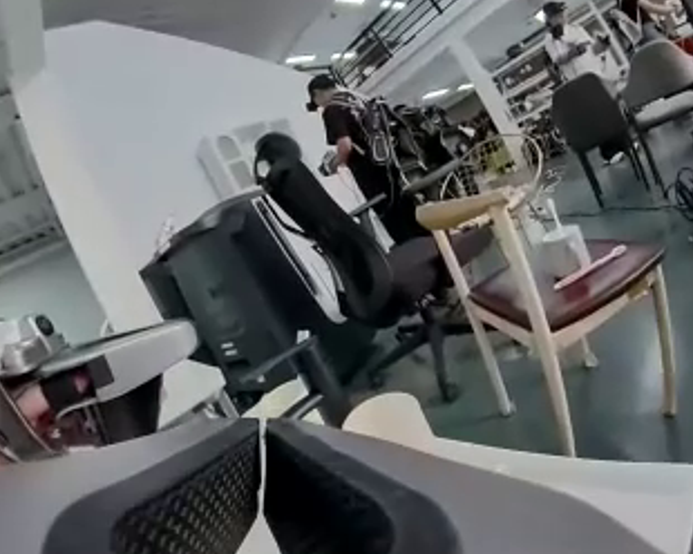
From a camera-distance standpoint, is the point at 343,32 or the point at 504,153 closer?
the point at 504,153

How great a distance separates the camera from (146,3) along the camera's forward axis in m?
3.955

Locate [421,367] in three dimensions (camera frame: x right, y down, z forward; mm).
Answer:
(336, 397, 1509)

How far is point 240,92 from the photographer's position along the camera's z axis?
3.068 m

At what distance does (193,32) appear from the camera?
5.110 metres

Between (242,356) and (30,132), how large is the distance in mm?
1632

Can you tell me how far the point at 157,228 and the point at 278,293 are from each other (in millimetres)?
1490

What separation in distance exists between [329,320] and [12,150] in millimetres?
2983

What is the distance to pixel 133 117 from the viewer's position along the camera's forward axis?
230.0 cm

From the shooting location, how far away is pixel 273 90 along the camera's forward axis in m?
3.362

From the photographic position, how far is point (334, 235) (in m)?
1.203

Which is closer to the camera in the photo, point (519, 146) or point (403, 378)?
point (403, 378)

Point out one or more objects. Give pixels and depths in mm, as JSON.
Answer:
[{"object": "cream cup", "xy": [419, 425], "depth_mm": 321}]

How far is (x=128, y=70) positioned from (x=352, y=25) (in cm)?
520.5

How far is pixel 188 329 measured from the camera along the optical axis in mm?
203

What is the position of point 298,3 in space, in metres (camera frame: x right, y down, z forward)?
(-0.667, -5.236, 5.309)

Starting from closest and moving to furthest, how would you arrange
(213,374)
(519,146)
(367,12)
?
(213,374) < (519,146) < (367,12)

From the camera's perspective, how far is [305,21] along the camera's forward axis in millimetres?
5574
